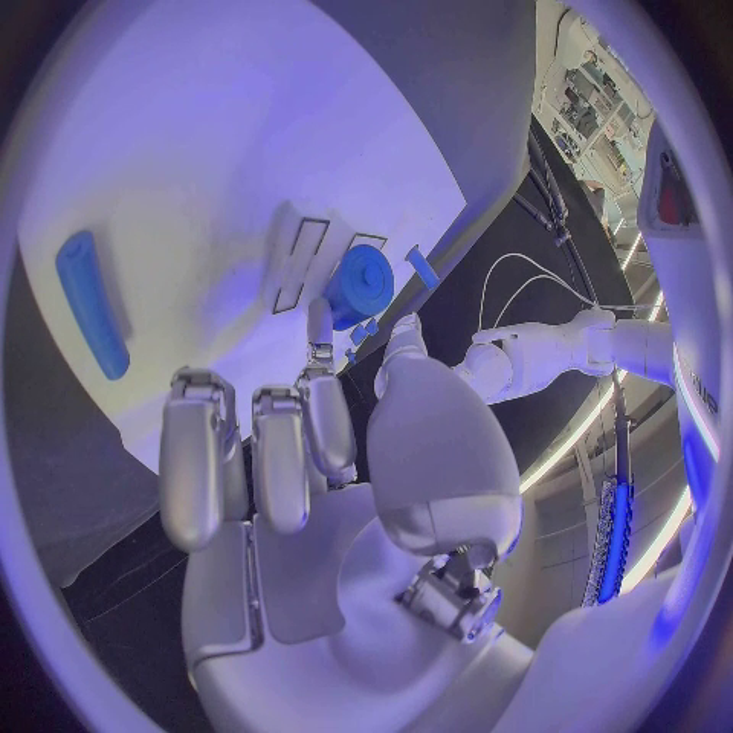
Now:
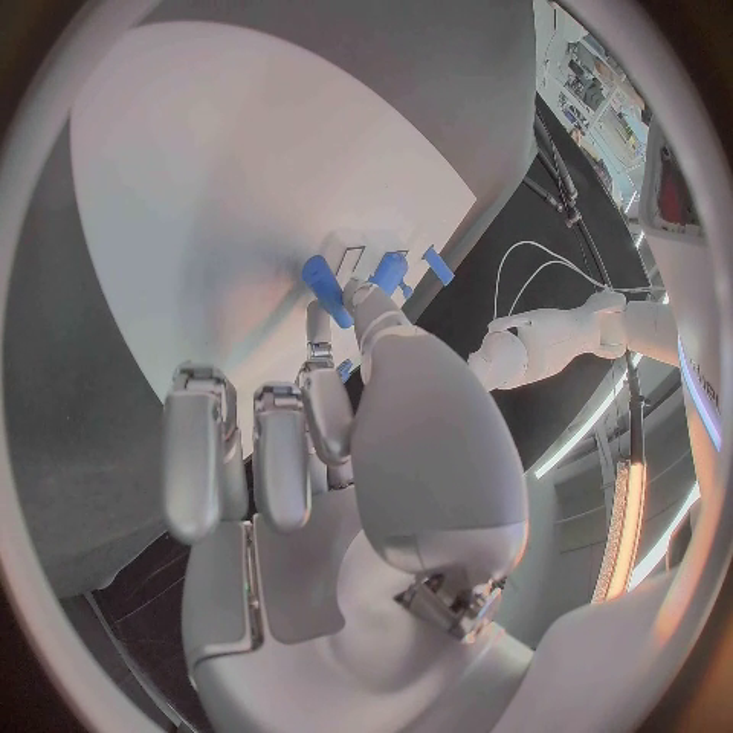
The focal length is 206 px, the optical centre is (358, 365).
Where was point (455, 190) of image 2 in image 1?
[445, 186]
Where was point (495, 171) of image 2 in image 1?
[488, 176]
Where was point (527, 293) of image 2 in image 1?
[514, 307]
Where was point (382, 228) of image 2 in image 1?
[360, 213]
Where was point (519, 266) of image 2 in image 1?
[507, 278]
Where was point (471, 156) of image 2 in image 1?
[464, 150]
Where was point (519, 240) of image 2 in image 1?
[508, 252]
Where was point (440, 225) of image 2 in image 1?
[427, 224]
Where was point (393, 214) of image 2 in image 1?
[373, 199]
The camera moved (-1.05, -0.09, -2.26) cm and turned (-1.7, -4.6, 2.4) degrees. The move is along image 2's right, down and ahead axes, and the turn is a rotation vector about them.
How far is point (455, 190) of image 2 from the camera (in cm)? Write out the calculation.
Same point in image 1: (445, 186)
Lens distortion: too large to triangulate
Estimated depth ~ 17.7 cm
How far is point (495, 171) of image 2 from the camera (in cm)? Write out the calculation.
Same point in image 1: (488, 176)
Lens distortion: too large to triangulate
Estimated depth ~ 21.9 cm
